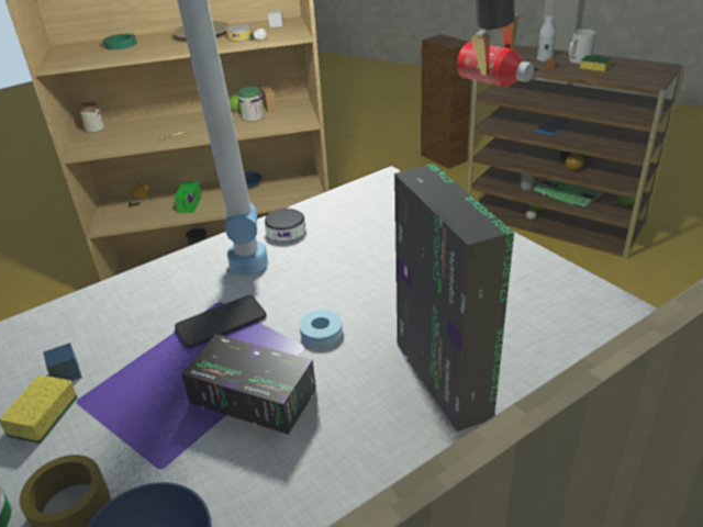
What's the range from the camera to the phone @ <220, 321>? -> 111.4 cm
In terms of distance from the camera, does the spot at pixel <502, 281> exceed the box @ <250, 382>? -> No
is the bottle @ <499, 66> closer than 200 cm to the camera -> Yes
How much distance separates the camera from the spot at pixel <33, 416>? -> 91.6 cm
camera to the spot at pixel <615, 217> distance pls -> 255.0 cm
